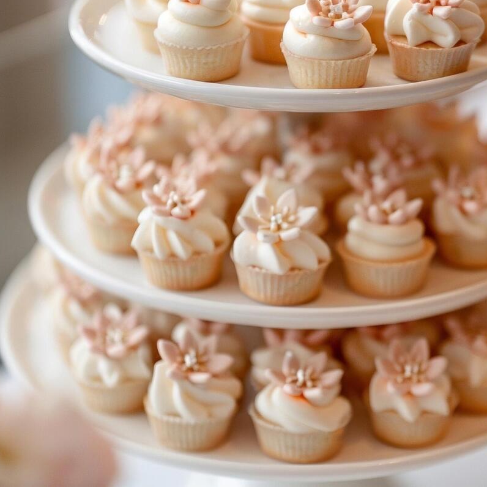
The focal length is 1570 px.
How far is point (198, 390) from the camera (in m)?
0.729
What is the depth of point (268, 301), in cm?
72.6
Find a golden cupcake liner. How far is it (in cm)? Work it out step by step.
Position in the image: (385, 272)
Opposite edges: (345, 273), (427, 271)
Apparent size = √((427 - 345)² + (273 - 271)²) = 82 px
Actual size ≈ 3.9 cm
Depth = focal length × actual size / apparent size = 1570 × 3.9 / 82 = 74.7 cm
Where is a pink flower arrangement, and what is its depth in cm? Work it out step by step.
Position in the image: (194, 358)
Opposite edges: (157, 350), (230, 366)
Apparent size = √((230 - 157)² + (366 - 350)²) = 75 px
Actual size ≈ 3.5 cm
Depth = focal length × actual size / apparent size = 1570 × 3.5 / 75 = 73.3 cm
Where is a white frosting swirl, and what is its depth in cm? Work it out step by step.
Position in the image: (193, 396)
Opposite edges: (148, 393), (237, 400)
Apparent size = √((237 - 148)² + (400 - 393)²) = 89 px
Actual size ≈ 4.2 cm
Depth = focal length × actual size / apparent size = 1570 × 4.2 / 89 = 74.1 cm
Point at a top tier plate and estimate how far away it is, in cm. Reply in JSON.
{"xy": [270, 82], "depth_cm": 70.6}
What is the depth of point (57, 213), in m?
0.807
